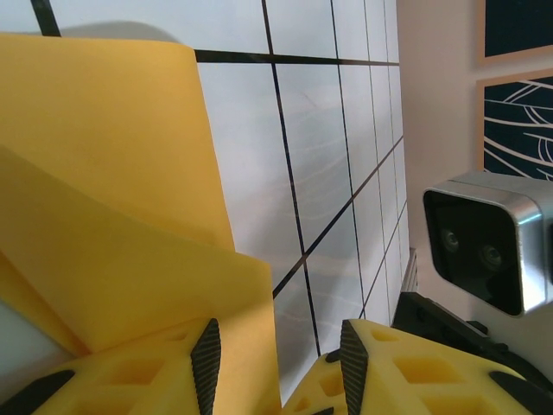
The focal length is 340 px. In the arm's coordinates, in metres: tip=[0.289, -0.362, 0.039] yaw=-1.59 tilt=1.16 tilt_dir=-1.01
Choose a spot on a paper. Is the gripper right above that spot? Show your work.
Paper: pixel (113, 173)
Going straight down, the gripper lands at: (225, 325)
Offset right in the picture ~ -0.033 m
Offset up in the picture ~ 0.042 m
Picture right, in the arm's axes = (cos(yaw), sin(yaw)) = (cos(-1.59), sin(-1.59)) = (-0.019, -1.000)
Picture up, in the arm's axes = (-sin(yaw), cos(yaw)) = (1.000, -0.019)
Move = offset right * picture right + offset up * picture up = -0.033 * (-0.019, -1.000) + 0.042 * (1.000, -0.019) = (0.043, 0.032) m
Goal = tip + move = (0.289, -0.362) + (0.043, 0.032) = (0.332, -0.330) m
Distance to move = sqrt(0.043**2 + 0.032**2) = 0.054 m
Lined up (within 0.02 m)? 0.054 >= 0.02, so no
